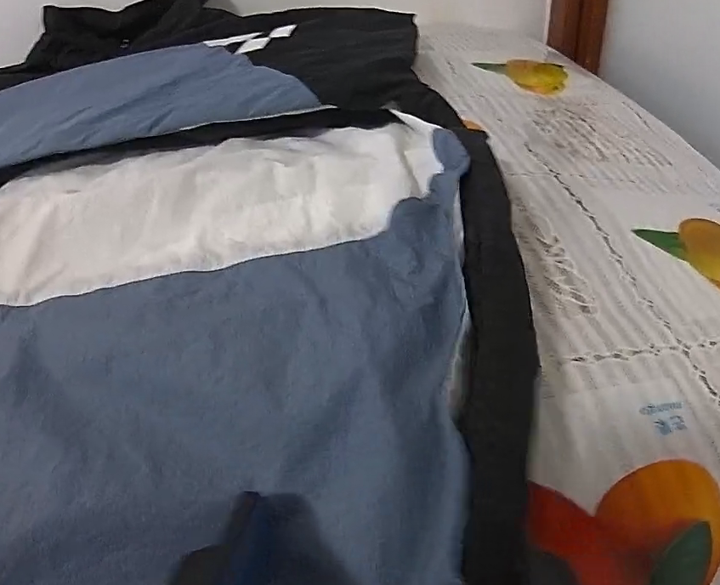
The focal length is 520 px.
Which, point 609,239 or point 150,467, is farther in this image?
point 609,239

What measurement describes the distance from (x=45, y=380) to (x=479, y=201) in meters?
0.169

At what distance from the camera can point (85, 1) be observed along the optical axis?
0.466m

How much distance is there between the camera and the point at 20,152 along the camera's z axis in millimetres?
280

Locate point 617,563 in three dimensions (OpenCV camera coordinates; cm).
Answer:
(6.8, 6.9, 11.4)

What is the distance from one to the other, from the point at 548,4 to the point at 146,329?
23.35 inches

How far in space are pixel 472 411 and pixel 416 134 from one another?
186 mm

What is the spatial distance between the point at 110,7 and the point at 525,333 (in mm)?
567

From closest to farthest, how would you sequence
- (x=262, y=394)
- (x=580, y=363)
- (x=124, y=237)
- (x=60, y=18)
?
(x=262, y=394), (x=580, y=363), (x=124, y=237), (x=60, y=18)

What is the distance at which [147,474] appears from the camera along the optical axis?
0.120m

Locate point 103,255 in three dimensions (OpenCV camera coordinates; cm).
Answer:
(-11.6, -2.0, 22.0)

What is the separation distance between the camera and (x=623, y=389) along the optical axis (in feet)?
0.538

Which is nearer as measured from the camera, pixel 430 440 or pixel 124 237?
pixel 430 440

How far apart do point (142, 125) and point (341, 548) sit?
260mm

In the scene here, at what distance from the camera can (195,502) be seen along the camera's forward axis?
117 millimetres

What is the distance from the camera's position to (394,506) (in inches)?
4.51

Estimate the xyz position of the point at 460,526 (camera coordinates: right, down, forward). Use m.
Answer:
(0.023, 0.053, 0.112)

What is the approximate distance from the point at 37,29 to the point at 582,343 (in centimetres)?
62.8

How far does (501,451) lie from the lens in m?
0.126

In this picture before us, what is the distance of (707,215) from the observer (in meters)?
0.252

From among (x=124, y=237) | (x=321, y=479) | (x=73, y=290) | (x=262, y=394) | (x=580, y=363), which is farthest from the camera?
(x=124, y=237)

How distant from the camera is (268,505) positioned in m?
0.110
